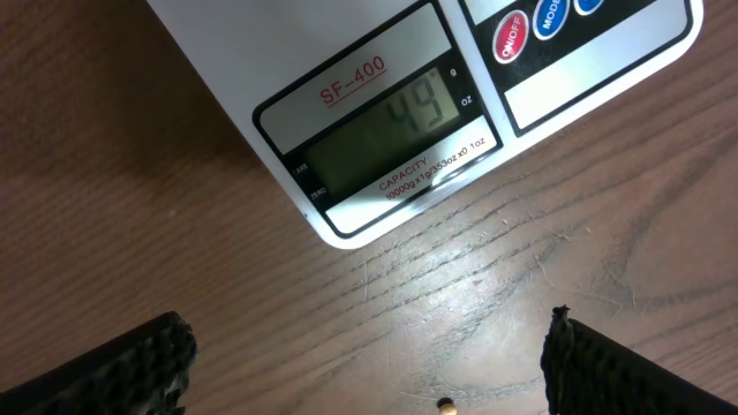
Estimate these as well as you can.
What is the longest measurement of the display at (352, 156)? 2.0 in
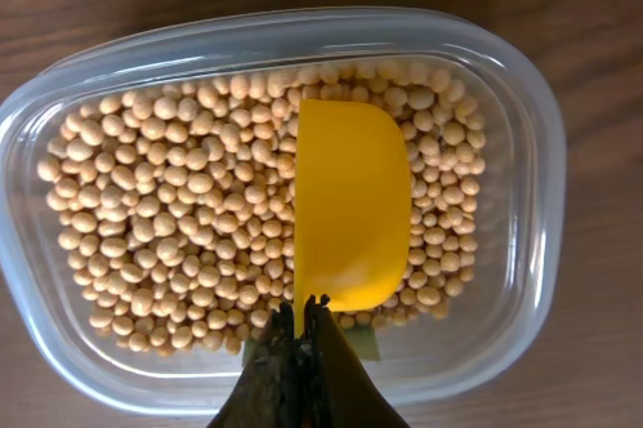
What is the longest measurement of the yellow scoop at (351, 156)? 2.3 in
